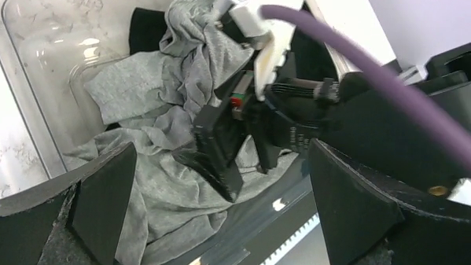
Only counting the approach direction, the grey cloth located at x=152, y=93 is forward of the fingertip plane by 15 centimeters.
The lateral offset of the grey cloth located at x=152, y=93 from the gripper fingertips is 8 centimeters to the left.
